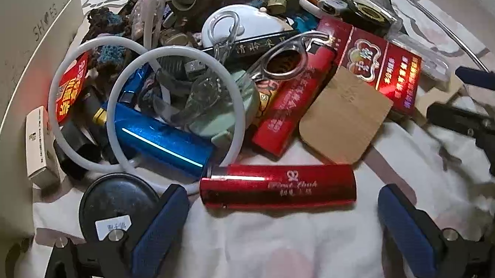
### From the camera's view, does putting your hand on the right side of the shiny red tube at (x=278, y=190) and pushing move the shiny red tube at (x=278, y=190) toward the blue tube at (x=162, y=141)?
yes

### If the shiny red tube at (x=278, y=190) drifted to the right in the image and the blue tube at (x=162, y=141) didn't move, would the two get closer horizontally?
no

